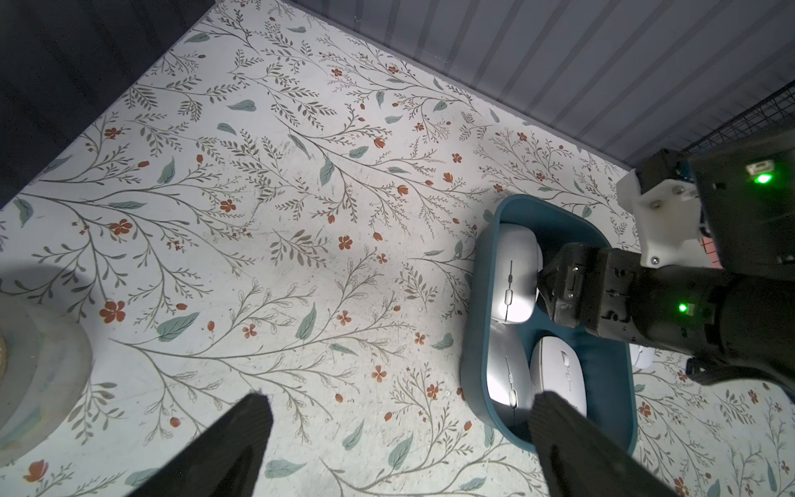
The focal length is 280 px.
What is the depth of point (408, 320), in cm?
30.2
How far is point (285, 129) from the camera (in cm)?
35.0
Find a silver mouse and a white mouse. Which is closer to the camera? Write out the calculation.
Silver mouse: at (509, 384), depth: about 27.9 cm
White mouse: at (520, 263), depth: about 32.7 cm
Depths: 27.9 < 32.7
Closer: silver mouse
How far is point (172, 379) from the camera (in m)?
0.232
